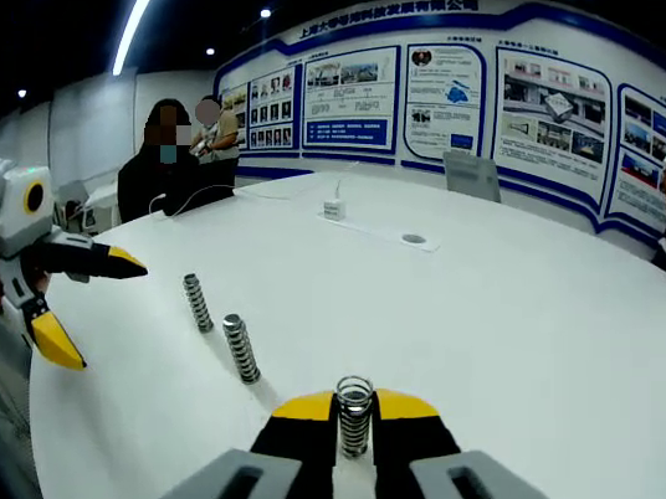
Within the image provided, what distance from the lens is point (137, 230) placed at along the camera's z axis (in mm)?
519

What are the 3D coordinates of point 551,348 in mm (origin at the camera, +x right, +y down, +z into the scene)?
(218, 96, 180)

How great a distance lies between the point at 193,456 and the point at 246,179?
4.143 meters

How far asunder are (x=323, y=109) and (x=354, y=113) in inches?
15.96

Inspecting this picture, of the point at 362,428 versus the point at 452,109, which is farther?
the point at 452,109

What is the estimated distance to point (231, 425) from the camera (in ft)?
0.447

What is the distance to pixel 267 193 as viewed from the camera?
2.551ft

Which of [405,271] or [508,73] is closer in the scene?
[405,271]

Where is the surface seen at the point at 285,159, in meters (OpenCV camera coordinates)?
(-0.617, -1.143, 3.143)

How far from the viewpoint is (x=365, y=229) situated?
0.477m

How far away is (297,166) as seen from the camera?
304.4 cm

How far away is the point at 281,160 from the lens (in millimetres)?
3187

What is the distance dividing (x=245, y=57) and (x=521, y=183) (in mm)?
3951

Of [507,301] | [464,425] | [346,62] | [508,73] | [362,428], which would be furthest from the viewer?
[346,62]

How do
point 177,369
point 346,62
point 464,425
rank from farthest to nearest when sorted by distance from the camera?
point 346,62 → point 177,369 → point 464,425

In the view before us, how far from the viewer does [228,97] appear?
3.535 metres

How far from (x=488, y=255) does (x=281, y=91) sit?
3.237 m

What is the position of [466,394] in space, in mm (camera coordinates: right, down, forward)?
(98, 108, 154)

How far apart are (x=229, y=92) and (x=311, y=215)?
165.72 inches

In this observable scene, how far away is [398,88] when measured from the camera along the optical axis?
1922 millimetres

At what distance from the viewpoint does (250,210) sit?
0.607 metres

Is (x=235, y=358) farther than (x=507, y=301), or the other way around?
(x=507, y=301)

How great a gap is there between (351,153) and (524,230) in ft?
7.194
